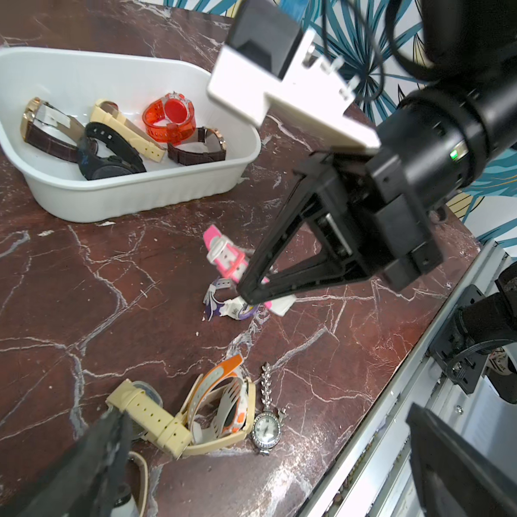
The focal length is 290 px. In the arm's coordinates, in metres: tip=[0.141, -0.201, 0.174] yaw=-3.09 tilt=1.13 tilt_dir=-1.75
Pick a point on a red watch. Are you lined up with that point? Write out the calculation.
Red watch: pixel (172, 108)
Where the gripper would land, going straight down: (187, 445)
Gap right in the image ≈ -0.068 m
Gap up in the image ≈ 0.344 m
Image right, in the arm's axes = (cos(yaw), sin(yaw)) = (cos(-3.09), sin(-3.09)) = (-0.999, -0.052)
Image up, in the arm's axes = (-sin(yaw), cos(yaw)) = (0.052, -0.999)
Move = gap right · image right + gap up · image up = -0.068 · (-0.999, -0.052) + 0.344 · (0.052, -0.999) = (0.086, -0.340) m
Target = tip + move = (0.141, -0.201) + (0.086, -0.340) = (0.227, -0.541) m
Length of the move = √(0.086² + (-0.340)²) = 0.351 m
Lined up (within 0.02 m)? 0.351 ≥ 0.02, so no
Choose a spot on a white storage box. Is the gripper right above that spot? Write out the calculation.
White storage box: pixel (72, 78)
Where the gripper would land, going straight down: (187, 445)
Gap right in the image ≈ -0.166 m
Gap up in the image ≈ 0.305 m
Image right, in the arm's axes = (cos(yaw), sin(yaw)) = (cos(-3.09), sin(-3.09)) = (-0.999, -0.052)
Image up, in the arm's axes = (-sin(yaw), cos(yaw)) = (0.052, -0.999)
Move = gap right · image right + gap up · image up = -0.166 · (-0.999, -0.052) + 0.305 · (0.052, -0.999) = (0.182, -0.296) m
Target = tip + move = (0.141, -0.201) + (0.182, -0.296) = (0.323, -0.497) m
Length of the move = √(0.182² + (-0.296)²) = 0.347 m
Lined up (within 0.02 m)? 0.347 ≥ 0.02, so no
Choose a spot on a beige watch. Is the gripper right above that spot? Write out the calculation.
Beige watch: pixel (106, 113)
Where the gripper would land, going straight down: (187, 445)
Gap right in the image ≈ -0.127 m
Gap up in the image ≈ 0.280 m
Image right, in the arm's axes = (cos(yaw), sin(yaw)) = (cos(-3.09), sin(-3.09)) = (-0.999, -0.052)
Image up, in the arm's axes = (-sin(yaw), cos(yaw)) = (0.052, -0.999)
Move = gap right · image right + gap up · image up = -0.127 · (-0.999, -0.052) + 0.280 · (0.052, -0.999) = (0.141, -0.273) m
Target = tip + move = (0.141, -0.201) + (0.141, -0.273) = (0.282, -0.474) m
Length of the move = √(0.141² + (-0.273)²) = 0.307 m
Lined up (within 0.02 m)? 0.307 ≥ 0.02, so no
